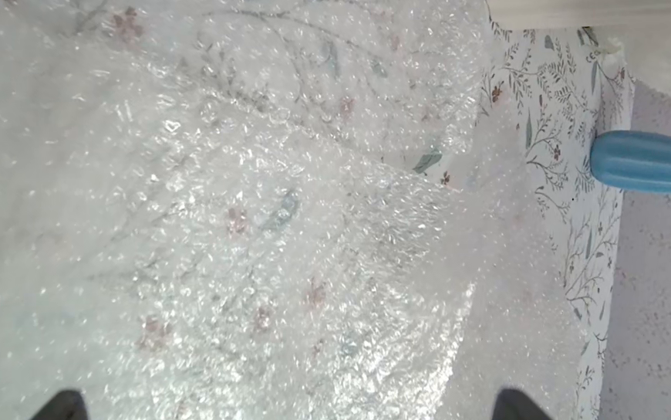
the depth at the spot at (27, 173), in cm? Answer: 15.8 cm
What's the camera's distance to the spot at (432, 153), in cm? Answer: 32.2 cm
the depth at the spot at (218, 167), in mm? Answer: 210 mm
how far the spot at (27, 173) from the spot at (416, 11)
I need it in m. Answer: 0.216 m
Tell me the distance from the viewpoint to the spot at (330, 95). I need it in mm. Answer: 249 mm
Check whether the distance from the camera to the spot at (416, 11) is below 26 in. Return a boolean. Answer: true
